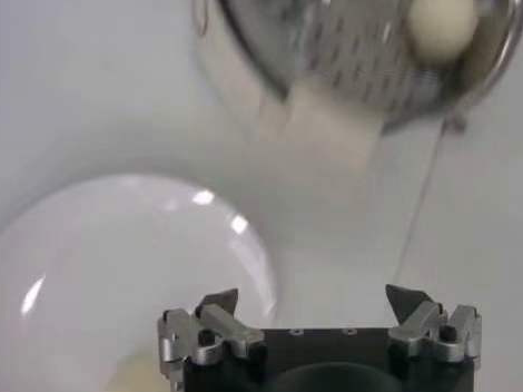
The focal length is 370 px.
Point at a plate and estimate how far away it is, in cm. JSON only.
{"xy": [130, 244], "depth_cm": 41.2}
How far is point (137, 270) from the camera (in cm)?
41.8
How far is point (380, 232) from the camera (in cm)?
55.3
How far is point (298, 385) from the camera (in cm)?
12.9
